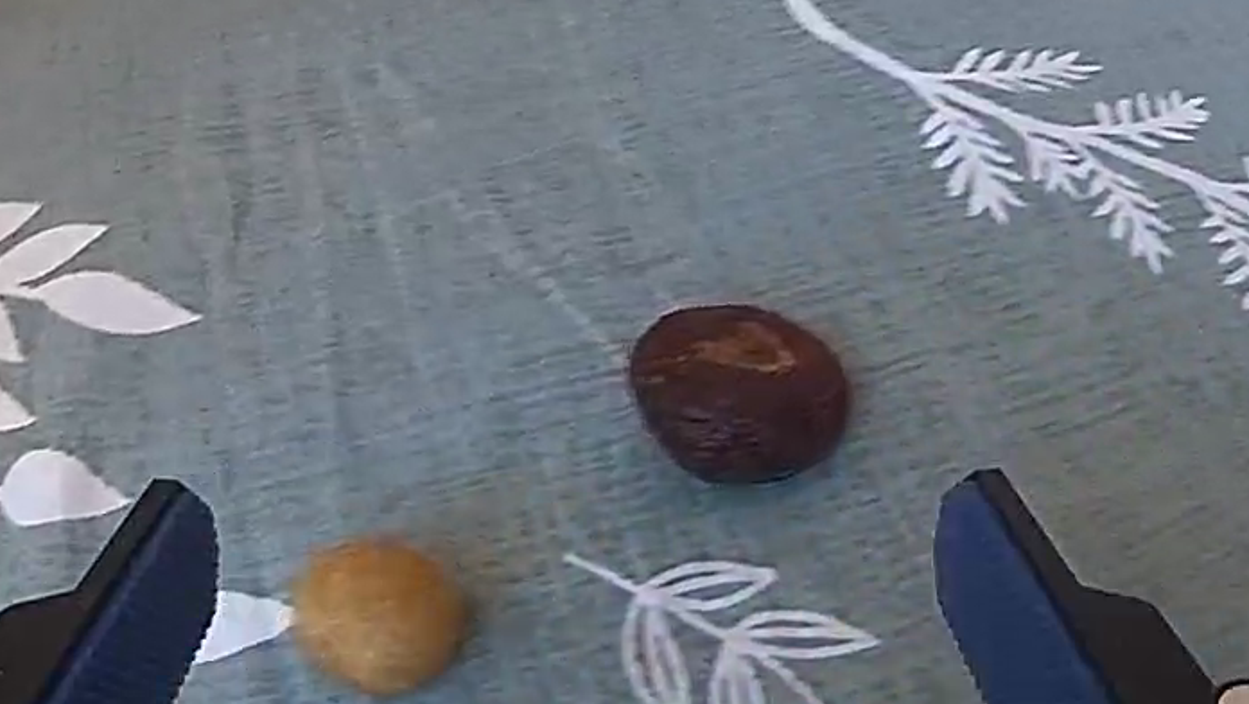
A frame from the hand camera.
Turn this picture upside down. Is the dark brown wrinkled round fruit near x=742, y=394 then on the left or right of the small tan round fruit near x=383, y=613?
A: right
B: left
B: left

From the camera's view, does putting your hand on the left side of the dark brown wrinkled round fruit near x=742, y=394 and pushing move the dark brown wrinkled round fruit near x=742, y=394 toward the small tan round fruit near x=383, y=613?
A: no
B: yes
A: no

